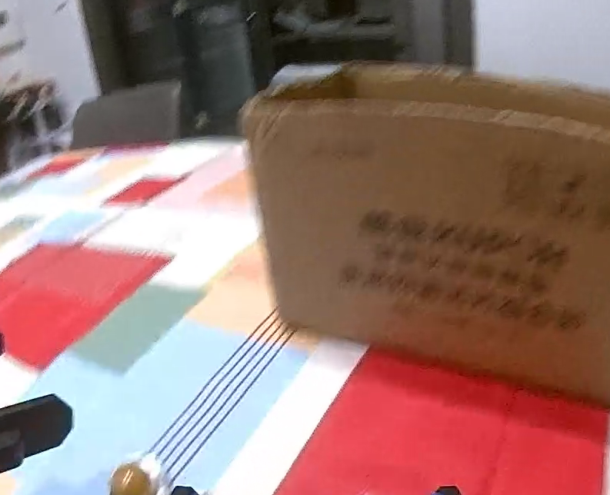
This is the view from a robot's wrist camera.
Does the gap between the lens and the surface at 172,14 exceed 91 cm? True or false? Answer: true
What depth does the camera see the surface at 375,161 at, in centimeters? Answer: I'd say 22.7 cm.
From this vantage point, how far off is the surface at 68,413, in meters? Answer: It's 0.134 m away.
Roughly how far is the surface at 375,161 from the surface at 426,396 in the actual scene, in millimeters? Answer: Looks like 133 mm.
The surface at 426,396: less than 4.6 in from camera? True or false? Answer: false
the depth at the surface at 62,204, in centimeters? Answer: Looks like 68.5 cm.
